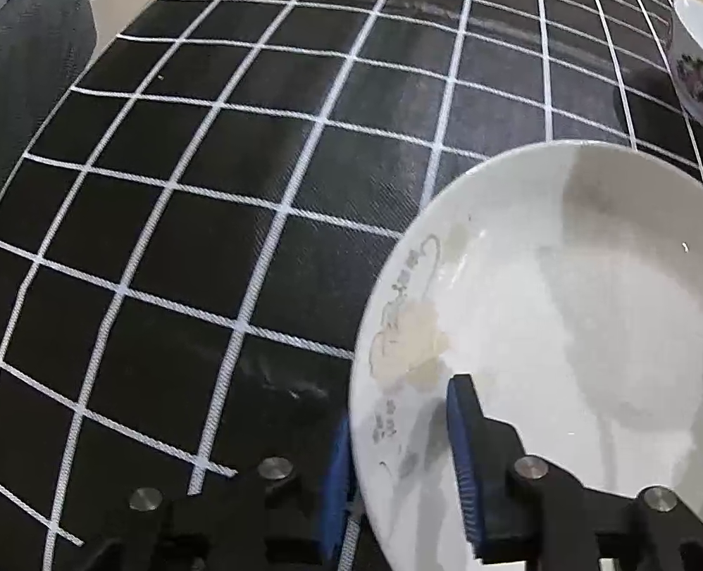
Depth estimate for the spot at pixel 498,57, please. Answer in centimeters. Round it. 20
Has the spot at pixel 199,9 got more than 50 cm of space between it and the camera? No.
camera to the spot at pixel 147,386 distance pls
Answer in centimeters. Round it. 13
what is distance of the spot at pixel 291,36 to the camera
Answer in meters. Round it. 0.20
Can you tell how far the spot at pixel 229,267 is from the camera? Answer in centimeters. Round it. 15
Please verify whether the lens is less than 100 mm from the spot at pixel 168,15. No.
